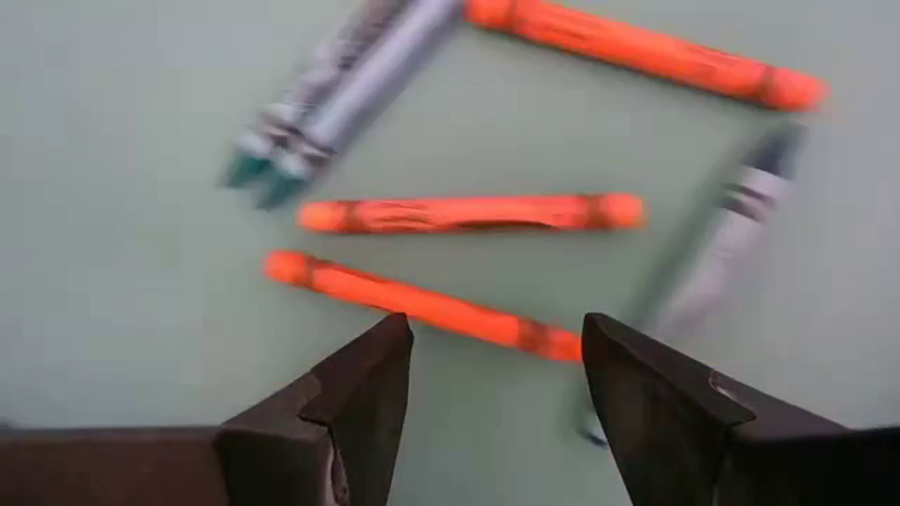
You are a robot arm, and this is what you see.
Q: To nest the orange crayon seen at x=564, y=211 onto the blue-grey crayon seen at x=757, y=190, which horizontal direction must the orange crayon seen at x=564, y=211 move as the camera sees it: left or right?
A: right
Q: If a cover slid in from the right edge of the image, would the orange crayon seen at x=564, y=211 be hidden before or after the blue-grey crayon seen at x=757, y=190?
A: after
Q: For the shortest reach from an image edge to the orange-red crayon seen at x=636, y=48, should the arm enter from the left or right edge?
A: right
